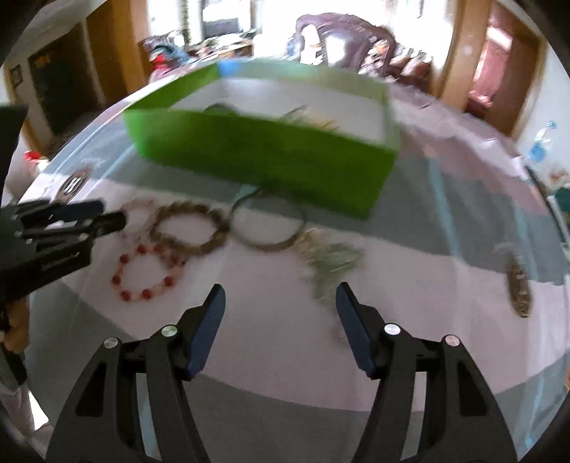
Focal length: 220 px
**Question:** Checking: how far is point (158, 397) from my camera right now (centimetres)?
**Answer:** 4.0

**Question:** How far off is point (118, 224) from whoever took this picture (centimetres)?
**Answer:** 15.2

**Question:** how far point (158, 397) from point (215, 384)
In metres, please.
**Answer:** 0.081

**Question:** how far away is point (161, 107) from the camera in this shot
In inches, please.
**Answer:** 8.8

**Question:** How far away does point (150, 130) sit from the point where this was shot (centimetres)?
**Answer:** 17.8

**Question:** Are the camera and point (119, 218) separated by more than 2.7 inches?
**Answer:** yes

